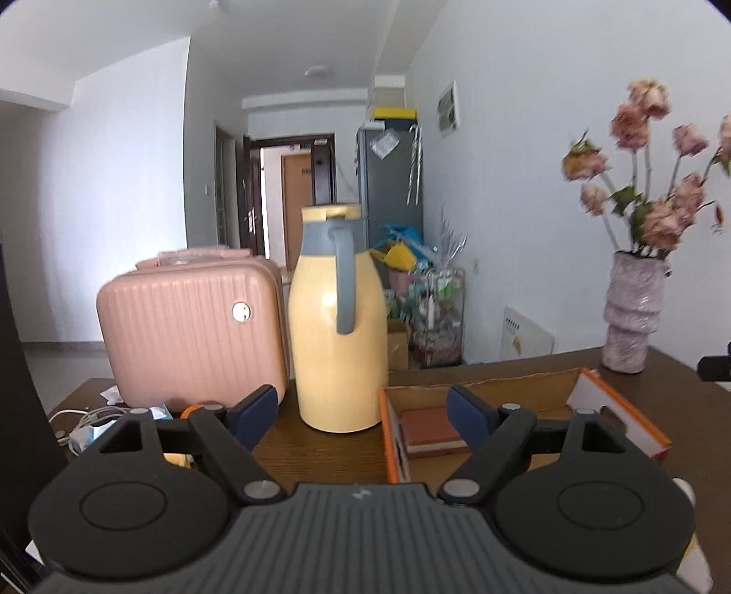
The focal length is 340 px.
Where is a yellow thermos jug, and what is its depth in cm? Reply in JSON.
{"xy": [338, 320], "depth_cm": 39.3}
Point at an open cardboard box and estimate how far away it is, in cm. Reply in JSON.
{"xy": [502, 389], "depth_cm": 45.4}
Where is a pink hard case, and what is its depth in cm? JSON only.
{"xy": [192, 329], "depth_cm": 43.6}
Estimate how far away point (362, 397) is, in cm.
44.7
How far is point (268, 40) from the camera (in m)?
2.243
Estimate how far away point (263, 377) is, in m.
0.473
